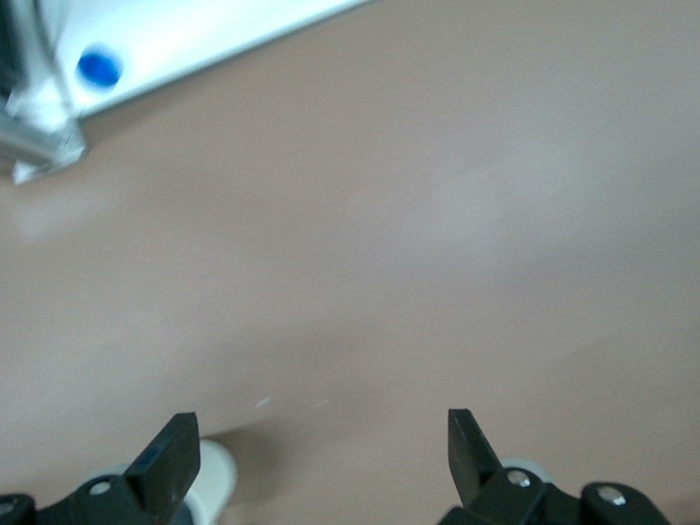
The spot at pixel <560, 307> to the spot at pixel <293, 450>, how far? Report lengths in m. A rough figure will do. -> approx 0.32 m
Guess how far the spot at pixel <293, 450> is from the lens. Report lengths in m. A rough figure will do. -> 0.45 m.
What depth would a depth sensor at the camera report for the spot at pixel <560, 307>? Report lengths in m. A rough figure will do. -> Estimated at 0.44 m.
